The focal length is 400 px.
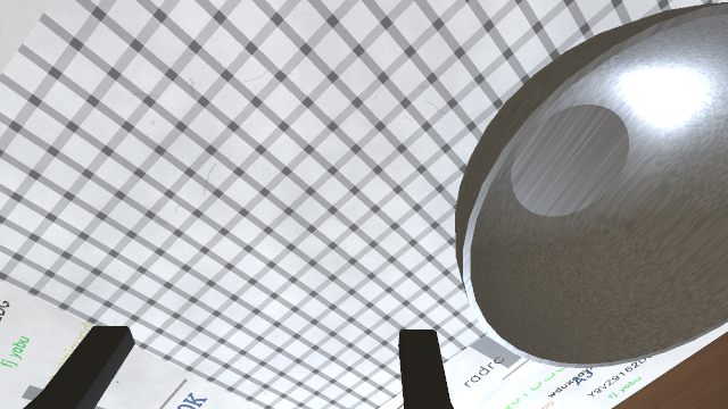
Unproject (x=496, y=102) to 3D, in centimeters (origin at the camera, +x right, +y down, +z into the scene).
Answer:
(6.9, -5.3, 20.8)

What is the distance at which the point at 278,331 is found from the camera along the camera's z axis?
267 mm

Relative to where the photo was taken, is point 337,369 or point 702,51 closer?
point 702,51

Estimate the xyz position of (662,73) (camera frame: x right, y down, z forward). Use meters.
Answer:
(0.144, -0.063, 0.193)

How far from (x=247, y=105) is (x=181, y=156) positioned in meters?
0.044

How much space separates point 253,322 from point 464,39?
0.684ft

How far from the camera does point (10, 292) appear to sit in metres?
0.229

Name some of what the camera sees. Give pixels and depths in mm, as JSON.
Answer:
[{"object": "bowl", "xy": [605, 198], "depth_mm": 240}]

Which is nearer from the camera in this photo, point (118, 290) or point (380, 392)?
point (118, 290)

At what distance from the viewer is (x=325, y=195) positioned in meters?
0.222

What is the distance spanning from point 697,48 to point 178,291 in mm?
292

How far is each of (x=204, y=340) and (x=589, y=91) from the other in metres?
0.271

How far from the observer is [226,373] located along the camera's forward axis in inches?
11.06

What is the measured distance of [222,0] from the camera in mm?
171

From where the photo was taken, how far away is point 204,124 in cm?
19.6

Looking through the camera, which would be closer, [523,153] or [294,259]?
[523,153]

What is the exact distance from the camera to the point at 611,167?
23.0 centimetres

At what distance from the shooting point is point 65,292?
23.3 centimetres
